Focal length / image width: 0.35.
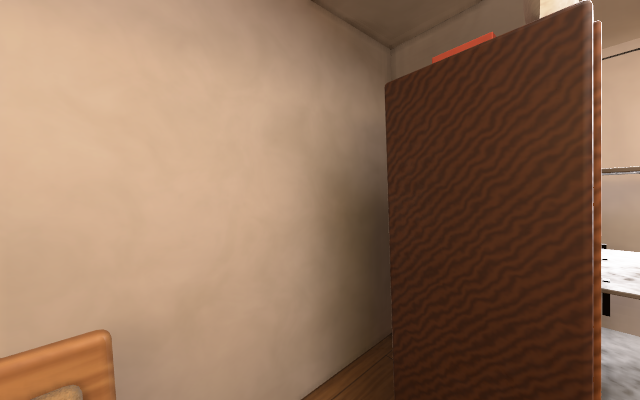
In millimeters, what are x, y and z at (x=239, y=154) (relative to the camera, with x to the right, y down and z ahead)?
(-470, -266, 1423)

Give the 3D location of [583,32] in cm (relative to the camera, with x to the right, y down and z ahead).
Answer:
(70.9, -45.1, 65.5)

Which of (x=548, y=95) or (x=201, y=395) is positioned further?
(x=201, y=395)

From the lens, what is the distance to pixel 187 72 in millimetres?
1243

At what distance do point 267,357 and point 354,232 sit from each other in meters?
1.10

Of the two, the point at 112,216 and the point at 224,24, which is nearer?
the point at 112,216

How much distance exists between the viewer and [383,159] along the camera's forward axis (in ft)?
7.77

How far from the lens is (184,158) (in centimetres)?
123.4

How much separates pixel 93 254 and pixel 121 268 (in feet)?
0.39

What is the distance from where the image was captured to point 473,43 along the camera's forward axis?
3.018ft

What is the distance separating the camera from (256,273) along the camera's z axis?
1.49m

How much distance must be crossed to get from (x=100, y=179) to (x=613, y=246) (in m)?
2.60

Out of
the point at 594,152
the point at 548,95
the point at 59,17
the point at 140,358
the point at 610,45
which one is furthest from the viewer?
the point at 610,45

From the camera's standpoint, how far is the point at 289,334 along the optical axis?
5.422 ft

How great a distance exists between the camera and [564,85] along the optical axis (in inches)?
27.04

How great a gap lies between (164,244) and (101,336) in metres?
0.72

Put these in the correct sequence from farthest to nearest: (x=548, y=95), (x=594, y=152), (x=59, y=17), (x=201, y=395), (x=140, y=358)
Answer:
1. (x=201, y=395)
2. (x=140, y=358)
3. (x=59, y=17)
4. (x=548, y=95)
5. (x=594, y=152)

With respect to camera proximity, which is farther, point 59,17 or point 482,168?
point 59,17

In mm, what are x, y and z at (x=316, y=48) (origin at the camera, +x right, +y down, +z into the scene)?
(-26, -1125, 1808)

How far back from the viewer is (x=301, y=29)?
171.7 cm

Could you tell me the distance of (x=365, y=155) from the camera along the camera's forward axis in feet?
7.17

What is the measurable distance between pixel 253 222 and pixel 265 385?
1.04 meters

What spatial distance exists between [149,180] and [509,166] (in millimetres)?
1455
